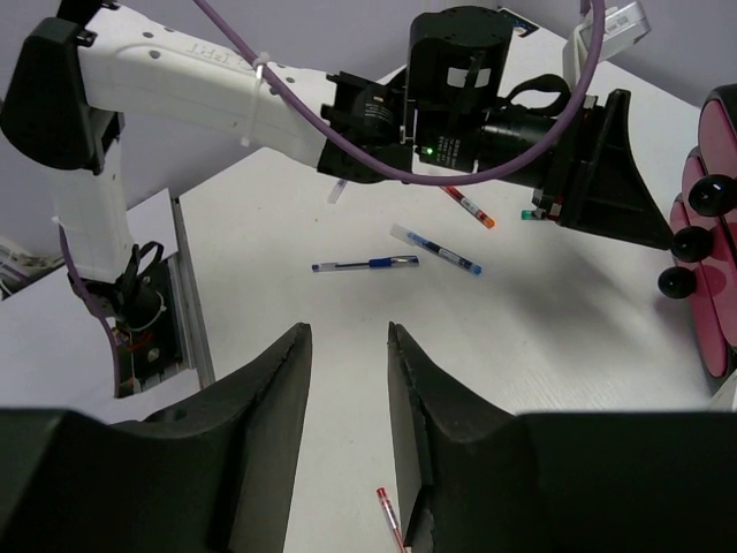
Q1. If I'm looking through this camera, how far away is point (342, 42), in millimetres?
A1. About 807 mm

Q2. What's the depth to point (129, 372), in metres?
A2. About 0.620 m

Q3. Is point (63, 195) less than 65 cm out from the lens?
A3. Yes

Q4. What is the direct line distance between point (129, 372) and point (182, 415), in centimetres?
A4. About 63.0 cm

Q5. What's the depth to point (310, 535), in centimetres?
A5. About 43.4 cm

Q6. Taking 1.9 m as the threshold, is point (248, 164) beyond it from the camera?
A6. No

